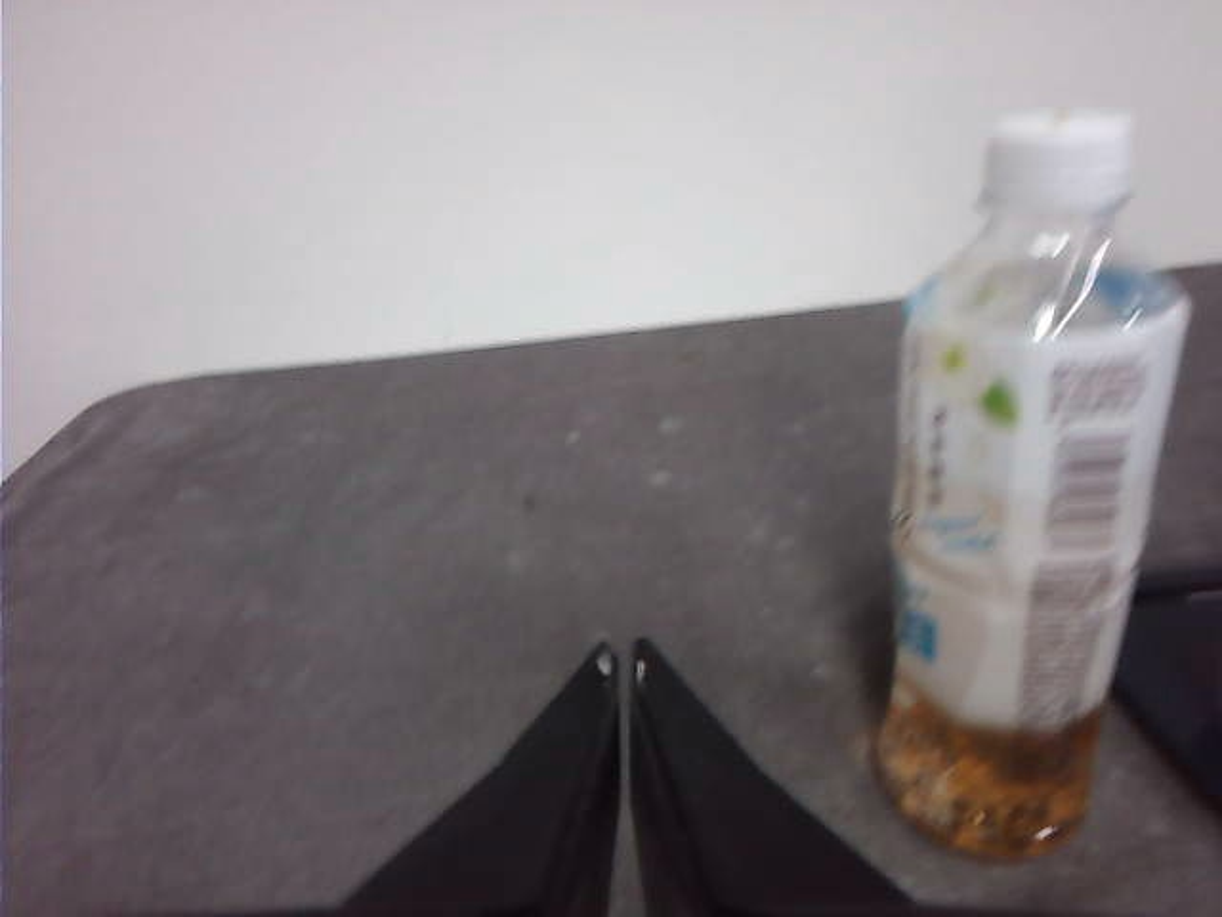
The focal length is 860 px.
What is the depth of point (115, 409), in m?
0.664
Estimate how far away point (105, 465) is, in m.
0.575
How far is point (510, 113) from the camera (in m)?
0.632
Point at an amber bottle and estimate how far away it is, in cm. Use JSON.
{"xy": [1022, 497], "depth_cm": 21.1}
